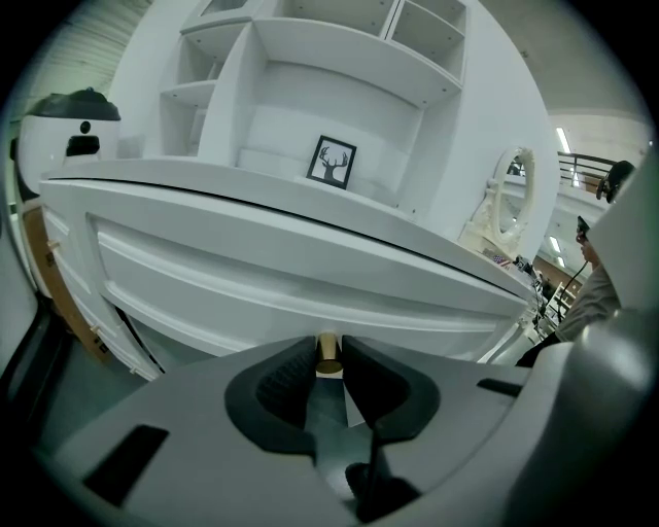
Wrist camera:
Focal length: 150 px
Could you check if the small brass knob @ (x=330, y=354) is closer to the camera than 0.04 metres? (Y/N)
N

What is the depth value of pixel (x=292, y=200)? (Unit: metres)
about 0.093 metres

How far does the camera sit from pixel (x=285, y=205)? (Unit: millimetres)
about 91 millimetres

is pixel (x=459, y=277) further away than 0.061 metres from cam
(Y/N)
Y

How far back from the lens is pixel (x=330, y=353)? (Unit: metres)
about 0.095 metres

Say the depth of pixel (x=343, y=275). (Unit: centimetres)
about 9.9 centimetres

